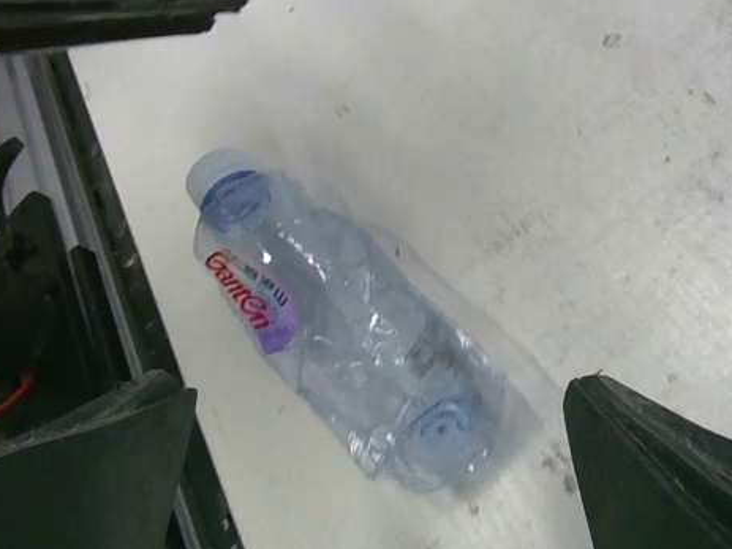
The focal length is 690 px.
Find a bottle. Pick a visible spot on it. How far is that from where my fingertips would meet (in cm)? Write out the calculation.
Where the fingertips would meet: at (376, 387), depth ≈ 14.9 cm
Bottle: at (397, 378), depth ≈ 25.2 cm
Ahead = object depth - fingertip depth = 25.2 - 14.9 = 10.3 cm
Right of the fingertips ≈ 0.6 cm
Down from the fingertips ≈ 1.0 cm
Straight-line distance = sqrt(ahead^2 + right^2 + down^2) = sqrt(10.3^2 + 0.6^2 + 1.0^2) = 10.4 cm
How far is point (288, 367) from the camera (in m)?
0.273
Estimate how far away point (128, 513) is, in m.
0.115
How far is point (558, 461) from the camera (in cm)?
22.5
